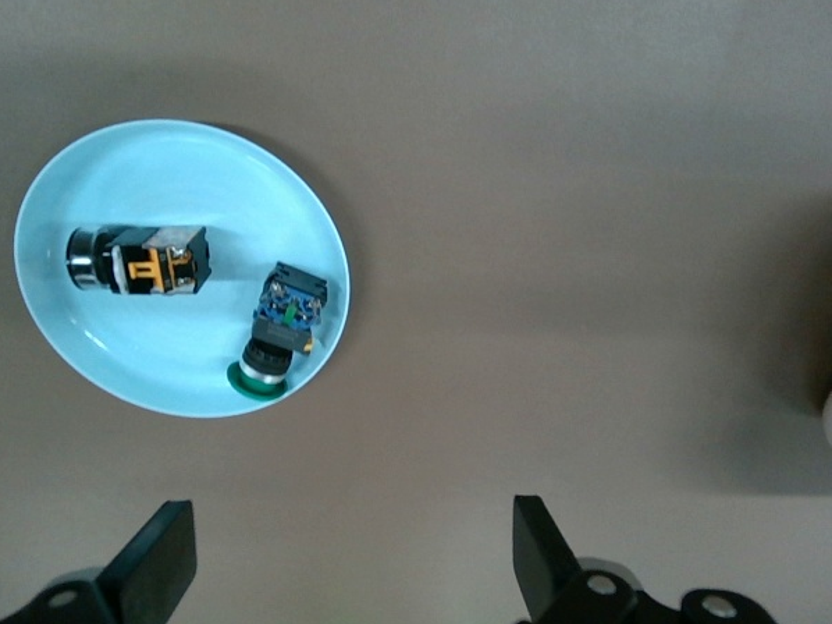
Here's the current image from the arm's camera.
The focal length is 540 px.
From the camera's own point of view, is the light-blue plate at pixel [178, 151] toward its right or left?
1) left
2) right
1) left
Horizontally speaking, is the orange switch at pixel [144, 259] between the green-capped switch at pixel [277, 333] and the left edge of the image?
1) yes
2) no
1) yes
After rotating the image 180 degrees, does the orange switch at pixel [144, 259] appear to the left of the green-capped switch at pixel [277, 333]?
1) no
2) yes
1) no
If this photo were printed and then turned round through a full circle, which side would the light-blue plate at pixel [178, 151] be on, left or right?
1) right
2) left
2) left
